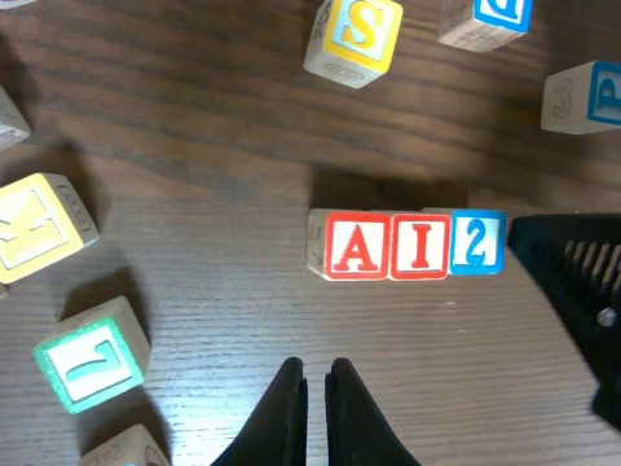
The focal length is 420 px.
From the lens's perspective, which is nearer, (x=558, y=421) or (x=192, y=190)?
(x=192, y=190)

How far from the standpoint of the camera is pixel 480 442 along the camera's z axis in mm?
244

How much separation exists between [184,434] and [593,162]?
0.885 feet

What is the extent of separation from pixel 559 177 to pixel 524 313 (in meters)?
0.081

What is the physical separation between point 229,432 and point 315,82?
0.173 metres

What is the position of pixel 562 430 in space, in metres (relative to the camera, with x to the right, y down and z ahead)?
(0.158, 0.124, 0.261)

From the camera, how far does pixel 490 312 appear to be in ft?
0.777

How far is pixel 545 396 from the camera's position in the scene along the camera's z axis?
0.833ft

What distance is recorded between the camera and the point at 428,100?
21.4cm

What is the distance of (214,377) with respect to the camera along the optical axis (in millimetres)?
198

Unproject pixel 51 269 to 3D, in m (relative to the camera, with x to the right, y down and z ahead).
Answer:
(-0.108, 0.015, 0.175)

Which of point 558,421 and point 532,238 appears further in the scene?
point 558,421

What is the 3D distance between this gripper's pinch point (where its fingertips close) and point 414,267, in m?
0.105

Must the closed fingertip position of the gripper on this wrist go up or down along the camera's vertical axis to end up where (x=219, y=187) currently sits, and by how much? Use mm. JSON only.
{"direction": "up", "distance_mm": 55}

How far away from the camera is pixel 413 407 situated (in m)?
0.229

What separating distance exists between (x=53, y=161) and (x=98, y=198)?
0.022 m

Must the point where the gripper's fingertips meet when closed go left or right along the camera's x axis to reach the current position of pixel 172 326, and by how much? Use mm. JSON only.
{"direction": "left", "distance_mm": 62}

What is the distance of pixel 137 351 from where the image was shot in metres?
0.168

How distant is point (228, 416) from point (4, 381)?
9.6 cm

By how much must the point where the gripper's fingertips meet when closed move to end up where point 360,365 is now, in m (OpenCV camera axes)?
(0.026, 0.035, 0.123)

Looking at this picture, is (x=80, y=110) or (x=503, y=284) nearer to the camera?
(x=80, y=110)

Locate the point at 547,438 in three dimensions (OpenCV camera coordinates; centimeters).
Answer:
(14.8, 12.8, 25.8)

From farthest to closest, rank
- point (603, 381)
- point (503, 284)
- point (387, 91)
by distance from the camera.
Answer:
1. point (503, 284)
2. point (387, 91)
3. point (603, 381)

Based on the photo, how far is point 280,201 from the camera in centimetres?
19.8

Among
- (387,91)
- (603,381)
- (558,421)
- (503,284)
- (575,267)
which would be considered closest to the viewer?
(603,381)

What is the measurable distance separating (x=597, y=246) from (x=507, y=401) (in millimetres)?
130

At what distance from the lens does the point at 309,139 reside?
199 mm
